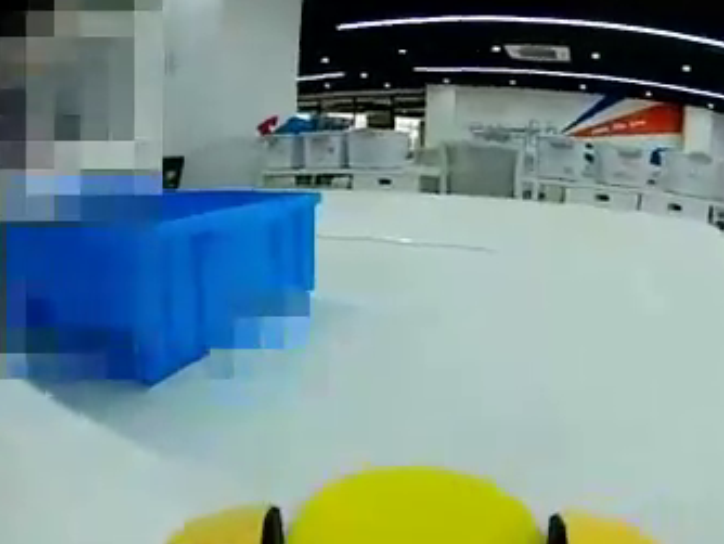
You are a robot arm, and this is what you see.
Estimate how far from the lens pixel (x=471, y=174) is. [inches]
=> 91.2 inches.
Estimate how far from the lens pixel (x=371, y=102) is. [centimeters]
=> 572.0 centimeters.
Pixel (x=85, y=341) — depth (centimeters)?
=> 21.9 centimeters.
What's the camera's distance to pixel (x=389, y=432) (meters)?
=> 0.167 meters.
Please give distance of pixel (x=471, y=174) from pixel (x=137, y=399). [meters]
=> 2.306 meters.
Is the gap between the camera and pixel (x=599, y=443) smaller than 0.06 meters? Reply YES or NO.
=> NO.
